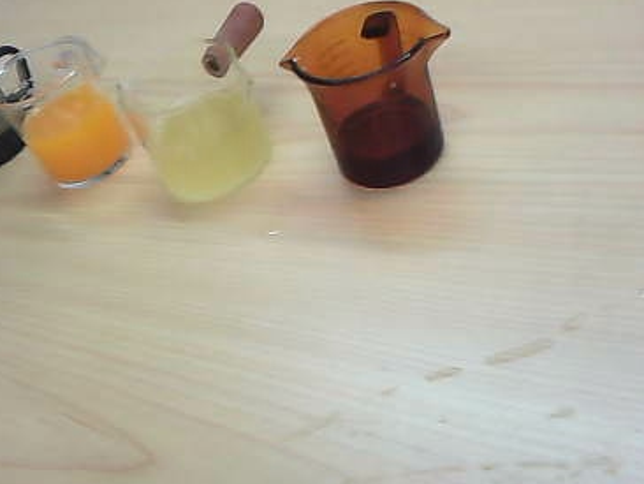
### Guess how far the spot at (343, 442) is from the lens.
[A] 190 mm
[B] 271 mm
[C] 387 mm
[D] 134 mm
[B]

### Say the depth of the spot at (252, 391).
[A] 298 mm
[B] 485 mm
[A]

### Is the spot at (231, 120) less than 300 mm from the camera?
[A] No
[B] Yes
[A]

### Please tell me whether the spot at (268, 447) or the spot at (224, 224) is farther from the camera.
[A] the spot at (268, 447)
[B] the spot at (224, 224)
[B]

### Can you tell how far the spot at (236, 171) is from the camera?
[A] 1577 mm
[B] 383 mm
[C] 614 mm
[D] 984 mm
[B]

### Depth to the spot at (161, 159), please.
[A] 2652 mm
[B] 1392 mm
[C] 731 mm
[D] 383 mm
[D]

